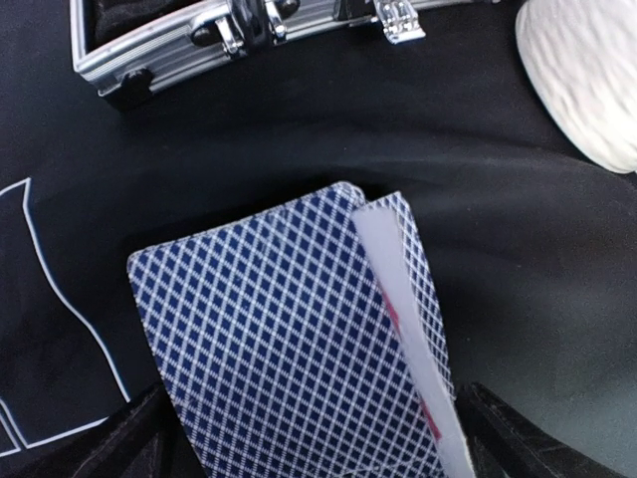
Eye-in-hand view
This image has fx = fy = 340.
Guess how far the point at (x=460, y=274) is from the lens. In centimeters, please. A rough figure will do. Answer: The point at (x=460, y=274) sits 10 cm from the camera.
The point at (x=314, y=331) — depth? In centimeters, please. A rough figure will do. Answer: The range from the camera to the point at (x=314, y=331) is 8 cm.
How long would a straight line from the point at (x=314, y=331) to the point at (x=202, y=214) be? In centimeters, please. A rough figure will do. Answer: A string stretched from the point at (x=314, y=331) to the point at (x=202, y=214) would measure 5 cm.
Which is the more faraway one, the point at (x=424, y=406) or the point at (x=95, y=325)? Answer: In this photo, of the point at (x=424, y=406) and the point at (x=95, y=325), the more distant one is the point at (x=95, y=325).
Depth of the point at (x=202, y=214) from the viewer? In centimeters, please. A rough figure will do. Answer: The point at (x=202, y=214) is at a depth of 9 cm.
Let me check the distance from the point at (x=497, y=126) to the point at (x=95, y=325). In centimeters, please. A rough figure will do. Answer: Straight-line distance, the point at (x=497, y=126) to the point at (x=95, y=325): 16 cm.
